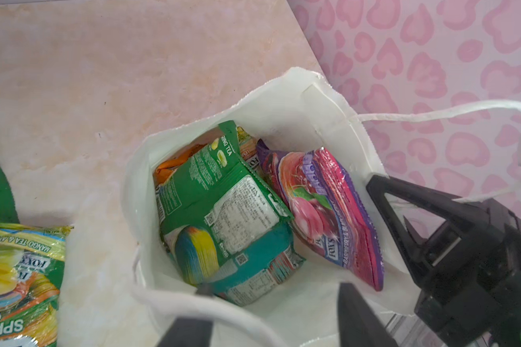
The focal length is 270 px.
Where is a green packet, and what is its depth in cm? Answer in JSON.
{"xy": [225, 220], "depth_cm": 27.1}
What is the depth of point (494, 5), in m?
0.406
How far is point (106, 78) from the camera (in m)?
0.406
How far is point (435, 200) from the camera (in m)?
0.189
